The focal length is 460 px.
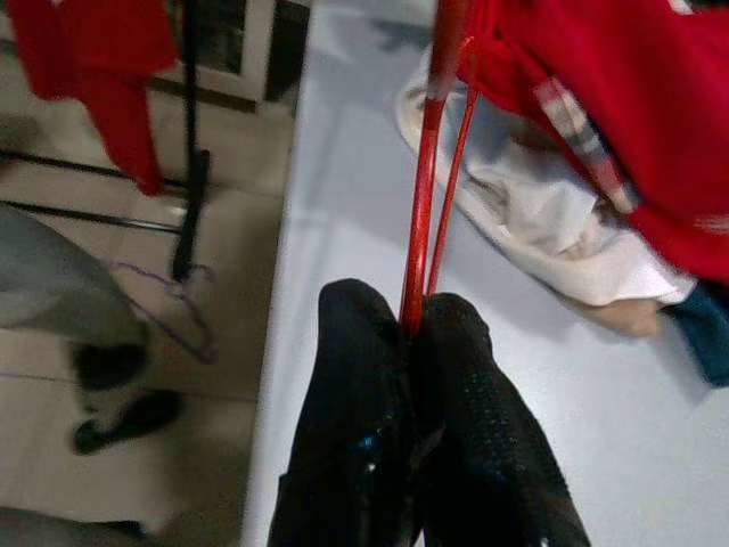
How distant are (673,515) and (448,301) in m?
0.25

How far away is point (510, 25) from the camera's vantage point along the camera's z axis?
25.7cm

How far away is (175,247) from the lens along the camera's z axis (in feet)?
3.48

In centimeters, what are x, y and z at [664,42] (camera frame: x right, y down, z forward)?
(14.9, -11.2, 22.8)

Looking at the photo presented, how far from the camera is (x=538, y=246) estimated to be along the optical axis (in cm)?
30.9

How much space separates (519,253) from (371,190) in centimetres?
10.9

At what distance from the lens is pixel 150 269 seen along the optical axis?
1.03 metres

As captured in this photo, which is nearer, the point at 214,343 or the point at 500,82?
the point at 500,82

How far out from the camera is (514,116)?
1.067 feet

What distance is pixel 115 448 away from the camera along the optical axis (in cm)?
83.1

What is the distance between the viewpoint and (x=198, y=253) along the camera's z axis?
1081 millimetres

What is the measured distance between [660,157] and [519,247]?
9.6cm

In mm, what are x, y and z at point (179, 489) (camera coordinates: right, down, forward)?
(-332, 396, 822)

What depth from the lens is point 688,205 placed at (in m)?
0.25

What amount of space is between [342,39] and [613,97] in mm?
257

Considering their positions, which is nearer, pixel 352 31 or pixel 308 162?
pixel 308 162
